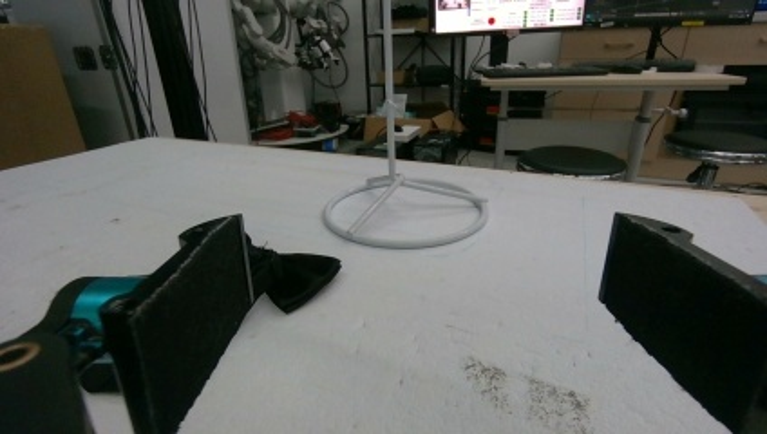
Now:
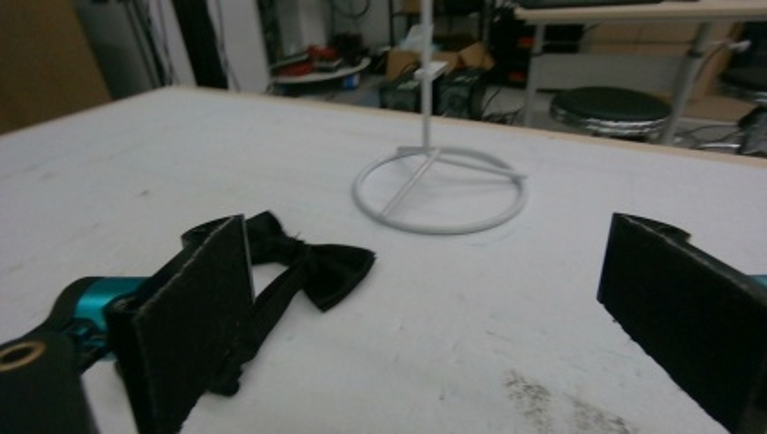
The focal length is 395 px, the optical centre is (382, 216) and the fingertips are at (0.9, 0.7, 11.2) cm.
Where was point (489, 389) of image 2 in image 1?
[447, 373]
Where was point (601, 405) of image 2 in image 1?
[555, 382]
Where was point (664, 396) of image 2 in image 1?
[613, 372]
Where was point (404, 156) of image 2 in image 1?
[374, 187]
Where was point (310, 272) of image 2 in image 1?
[275, 275]
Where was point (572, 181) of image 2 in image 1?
[530, 205]
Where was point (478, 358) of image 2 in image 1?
[437, 348]
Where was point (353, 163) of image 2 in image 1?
[324, 194]
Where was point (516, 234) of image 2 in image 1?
[476, 246]
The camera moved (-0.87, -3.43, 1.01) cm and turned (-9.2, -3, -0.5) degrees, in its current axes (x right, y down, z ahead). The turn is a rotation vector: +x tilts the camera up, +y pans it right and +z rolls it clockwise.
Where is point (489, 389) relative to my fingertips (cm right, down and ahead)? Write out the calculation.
Same point in image 1: (447, 373)
Lens distortion: small
With the camera's turn undone = (447, 373) rotated by (9.2, 3, 0.5) degrees = (464, 305)
Disparity in y = 305 - 389 = -84 px
Pixels from centre = 305 - 216 = 89 px
Depth = (focal length × move down - pixels from centre × move ahead) / disparity = (395 × (-3.43) - 89 × 1.01) / (-84) = (-1354.85 - 89.89) / (-84) = -1444.74 / (-84) = 17.2 cm
Right of the camera = (x - centre x) × depth / focal length = (489 - 382) × 17.2 / 395 = 4.7 cm
Down from the camera = (y - centre y) × depth / focal length = (389 - 216) × 17.2 / 395 = 7.5 cm
Offset = (right, down, depth) - fingertips = (4.7, 7.5, 17.2) - (0.9, 0.7, 11.2) = (3.8, 6.8, 6.0) cm
Between the fingers? no
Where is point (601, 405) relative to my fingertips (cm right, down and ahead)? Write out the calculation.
Same point in image 1: (555, 382)
Lens distortion: small
With the camera's turn undone = (555, 382) rotated by (9.2, 3, 0.5) degrees = (569, 316)
Disparity in y = 316 - 405 = -89 px
Pixels from centre = 316 - 216 = 100 px
Depth = (focal length × move down - pixels from centre × move ahead) / disparity = (395 × (-3.43) - 100 × 1.01) / (-89) = (-1354.85 - 101) / (-89) = -1455.85 / (-89) = 16.4 cm
Right of the camera = (x - centre x) × depth / focal length = (601 - 382) × 16.4 / 395 = 9.1 cm
Down from the camera = (y - centre y) × depth / focal length = (405 - 216) × 16.4 / 395 = 7.8 cm
Offset = (right, down, depth) - fingertips = (9.1, 7.8, 16.4) - (0.9, 0.7, 11.2) = (8.2, 7.1, 5.2) cm
Between the fingers? no
